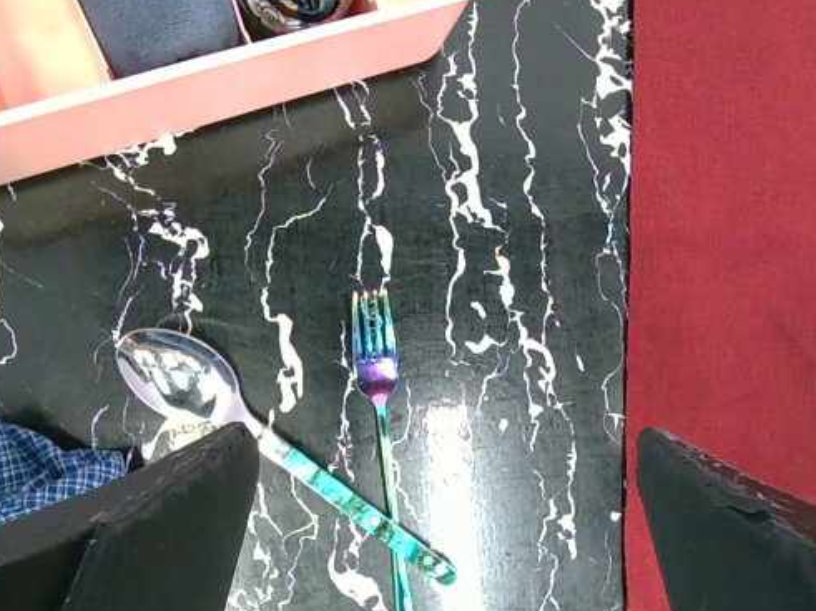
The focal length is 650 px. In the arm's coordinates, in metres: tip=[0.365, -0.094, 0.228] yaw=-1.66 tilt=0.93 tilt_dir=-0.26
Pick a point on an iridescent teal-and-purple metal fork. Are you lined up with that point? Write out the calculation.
Iridescent teal-and-purple metal fork: pixel (374, 364)
Spot straight below the gripper: (366, 412)
Offset right in the image ≈ 0.004 m
Offset up in the image ≈ 0.026 m
Image right, in the arm's axes = (cos(yaw), sin(yaw)) = (cos(-1.66), sin(-1.66)) = (-0.089, -0.996)
Image up, in the arm's axes = (-sin(yaw), cos(yaw)) = (0.996, -0.089)
Move = offset right × image right + offset up × image up = 0.004 × (-0.089, -0.996) + 0.026 × (0.996, -0.089) = (0.026, -0.006) m
New position = tip + move = (0.365, -0.094) + (0.026, -0.006) = (0.391, -0.100) m
Length of the move = √(0.026² + (-0.006)²) = 0.027 m
Lined up (within 0.02 m)? 0.027 ≥ 0.02, so no
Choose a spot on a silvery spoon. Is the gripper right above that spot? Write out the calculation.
Silvery spoon: pixel (176, 376)
Spot straight below the gripper: (366, 412)
Offset right in the image ≈ -0.094 m
Offset up in the image ≈ 0.018 m
Image right, in the arm's axes = (cos(yaw), sin(yaw)) = (cos(-1.66), sin(-1.66)) = (-0.089, -0.996)
Image up, in the arm's axes = (-sin(yaw), cos(yaw)) = (0.996, -0.089)
Move = offset right × image right + offset up × image up = -0.094 × (-0.089, -0.996) + 0.018 × (0.996, -0.089) = (0.026, 0.092) m
New position = tip + move = (0.365, -0.094) + (0.026, 0.092) = (0.391, -0.002) m
Length of the move = √(0.026² + 0.092²) = 0.096 m
Lined up (within 0.02 m)? 0.096 ≥ 0.02, so no
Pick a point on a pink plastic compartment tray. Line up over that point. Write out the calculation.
Pink plastic compartment tray: pixel (210, 80)
Spot straight below the gripper: (366, 412)
Offset right in the image ≈ -0.076 m
Offset up in the image ≈ 0.146 m
Image right, in the arm's axes = (cos(yaw), sin(yaw)) = (cos(-1.66), sin(-1.66)) = (-0.089, -0.996)
Image up, in the arm's axes = (-sin(yaw), cos(yaw)) = (0.996, -0.089)
Move = offset right × image right + offset up × image up = -0.076 × (-0.089, -0.996) + 0.146 × (0.996, -0.089) = (0.152, 0.063) m
New position = tip + move = (0.365, -0.094) + (0.152, 0.063) = (0.517, -0.031) m
Length of the move = √(0.152² + 0.063²) = 0.165 m
Already lined up (within 0.02 m)? 0.165 ≥ 0.02, so no
